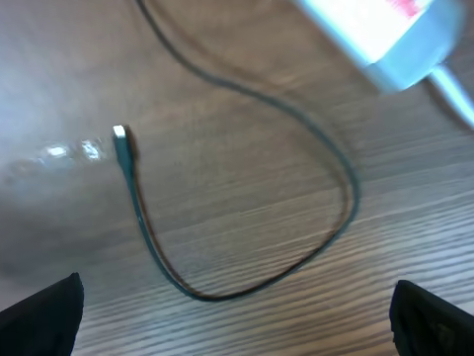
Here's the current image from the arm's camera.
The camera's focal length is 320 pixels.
<question>Sweeping your eyes across the image from right to left, which do you reach first, the plug at (121, 139) or the socket at (383, 28)?</question>
<answer>The socket</answer>
<question>Suppose I rotate this shot 90° counterclockwise to make it portrait. Will the socket at (383, 28) sit lower or higher in the frame than the plug at (121, 139)?</question>
<answer>Higher</answer>
<question>Scanning upward from the bottom edge of the image, which of the plug at (121, 139) or the socket at (383, 28) do you hit last?</question>
<answer>The socket</answer>
